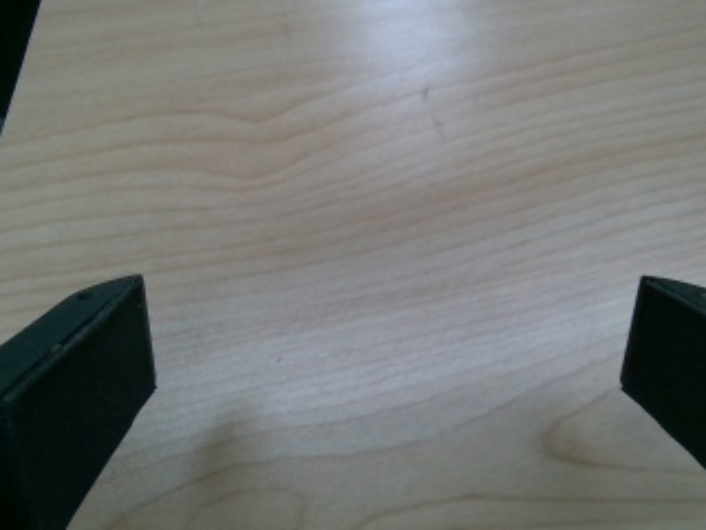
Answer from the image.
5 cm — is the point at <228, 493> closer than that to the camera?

No

